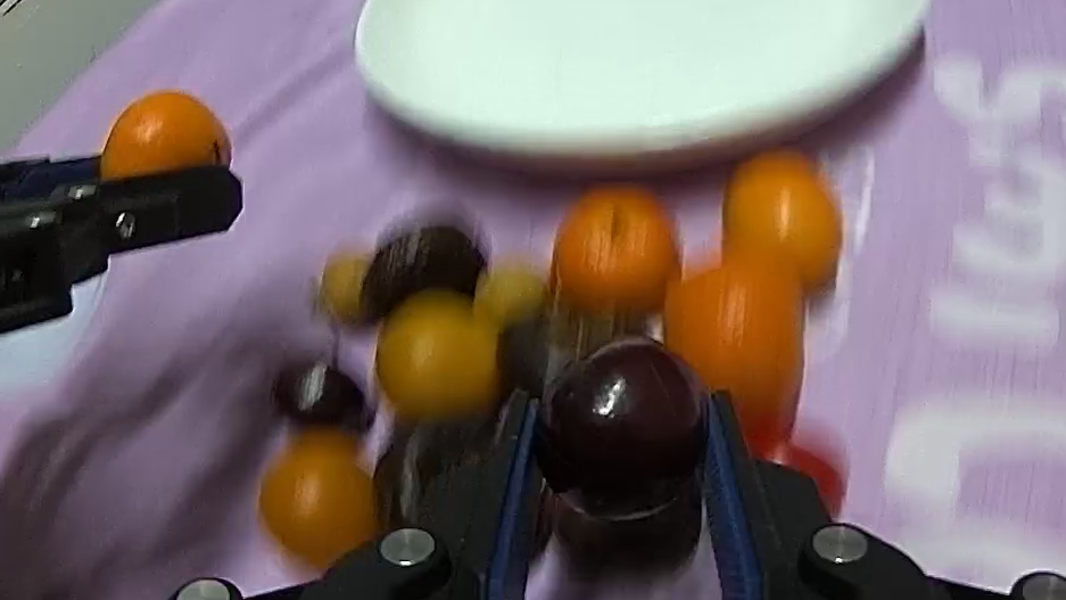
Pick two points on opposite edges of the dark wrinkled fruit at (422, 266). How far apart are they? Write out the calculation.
Physical span ≈ 3.7 cm
Edges: (363, 281), (483, 252)
Span in the image = √((483 − 363)² + (281 − 252)²) = 123 px
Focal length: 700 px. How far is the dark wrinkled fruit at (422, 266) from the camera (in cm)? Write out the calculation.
Distance = focal length × physical span ÷ span in the image = 700 × 3.7 ÷ 123 = 21.1 cm
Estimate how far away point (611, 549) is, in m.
0.16
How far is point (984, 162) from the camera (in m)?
0.22
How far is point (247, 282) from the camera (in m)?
0.24
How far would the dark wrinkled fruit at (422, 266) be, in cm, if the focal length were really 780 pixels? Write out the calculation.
Distance = focal length × physical span ÷ span in the image = 780 × 3.7 ÷ 123 = 23.5 cm
